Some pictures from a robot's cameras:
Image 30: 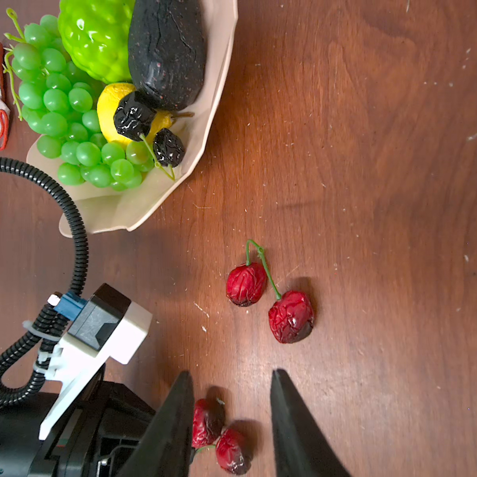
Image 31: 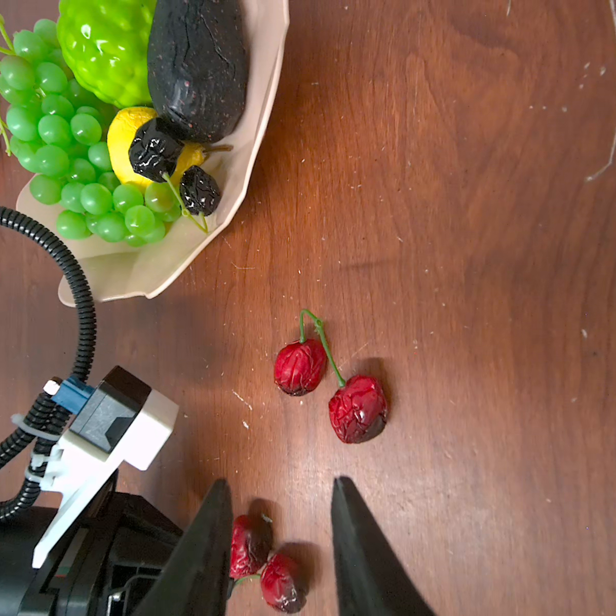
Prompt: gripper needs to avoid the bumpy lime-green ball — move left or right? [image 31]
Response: Right.

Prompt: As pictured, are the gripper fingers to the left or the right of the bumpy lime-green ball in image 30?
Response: Right.

